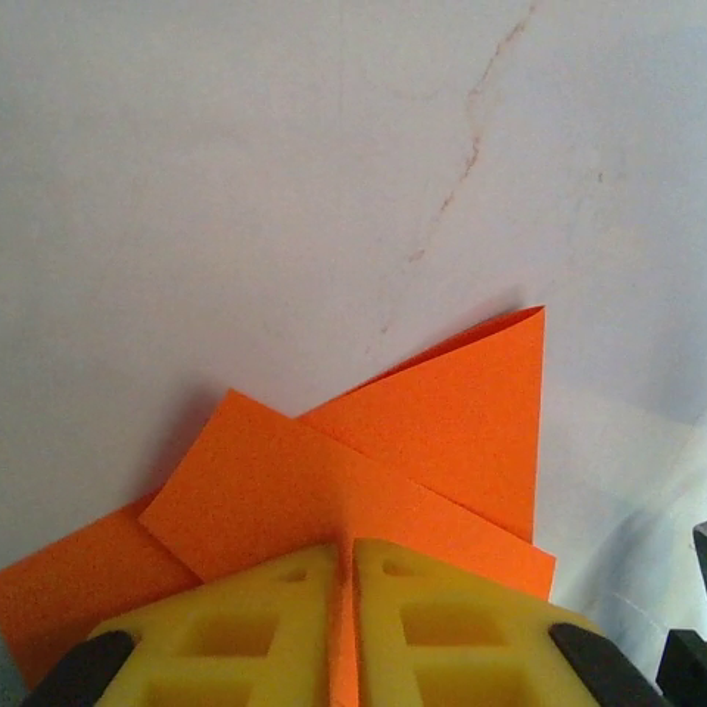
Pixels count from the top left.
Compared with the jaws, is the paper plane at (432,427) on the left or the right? For the paper plane at (432,427), it's right.
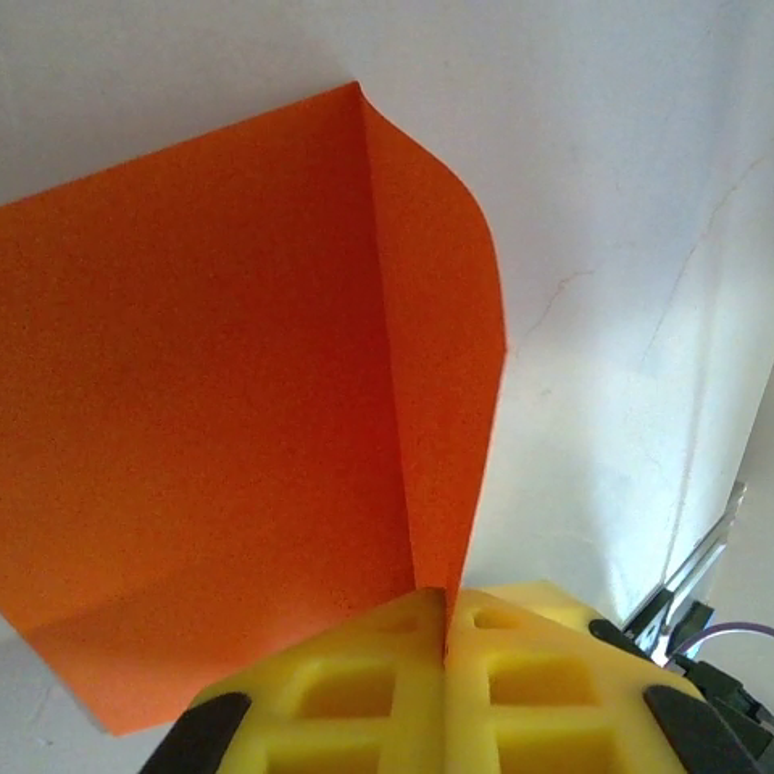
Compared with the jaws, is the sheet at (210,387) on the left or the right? For the sheet at (210,387), it's left.
